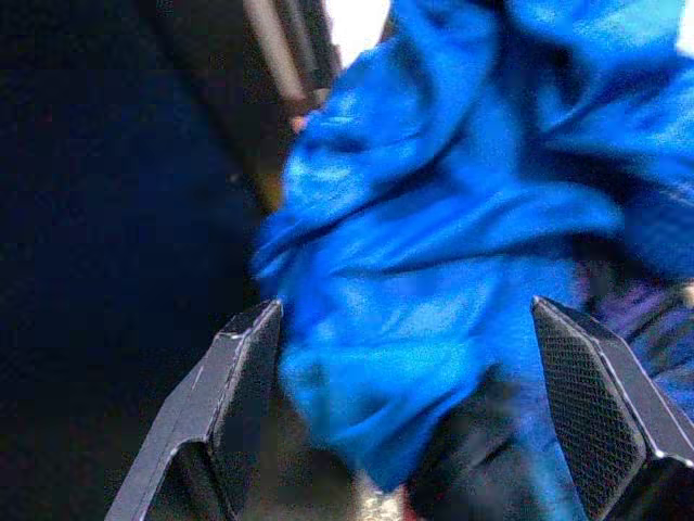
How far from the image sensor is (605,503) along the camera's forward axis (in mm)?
77

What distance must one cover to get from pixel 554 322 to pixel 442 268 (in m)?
0.06

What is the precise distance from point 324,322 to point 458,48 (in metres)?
0.11

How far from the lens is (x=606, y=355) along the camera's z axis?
81mm

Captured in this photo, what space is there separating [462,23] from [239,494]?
0.522ft

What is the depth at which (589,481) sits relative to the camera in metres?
0.08

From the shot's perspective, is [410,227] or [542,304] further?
[410,227]

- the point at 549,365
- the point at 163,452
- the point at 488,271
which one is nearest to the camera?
the point at 163,452

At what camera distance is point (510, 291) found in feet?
0.49

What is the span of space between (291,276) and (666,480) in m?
0.15

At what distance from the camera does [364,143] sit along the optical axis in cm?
19.0

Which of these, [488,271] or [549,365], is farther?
[488,271]

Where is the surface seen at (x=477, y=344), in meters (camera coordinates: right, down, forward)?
(0.039, 0.026, 0.137)

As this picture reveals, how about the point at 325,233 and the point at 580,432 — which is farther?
the point at 325,233

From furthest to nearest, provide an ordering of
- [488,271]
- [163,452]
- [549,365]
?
1. [488,271]
2. [549,365]
3. [163,452]

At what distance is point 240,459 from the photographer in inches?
3.17

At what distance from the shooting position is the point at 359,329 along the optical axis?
0.15 m

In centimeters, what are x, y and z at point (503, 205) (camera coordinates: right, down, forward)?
(5.2, -1.9, 14.9)

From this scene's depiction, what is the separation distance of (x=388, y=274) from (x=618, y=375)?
8.7 cm

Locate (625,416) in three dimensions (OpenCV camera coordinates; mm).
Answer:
(45, 25, 71)

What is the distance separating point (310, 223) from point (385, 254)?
40 mm

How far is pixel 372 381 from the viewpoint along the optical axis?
0.13 meters

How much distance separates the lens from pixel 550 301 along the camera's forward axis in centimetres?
11.0
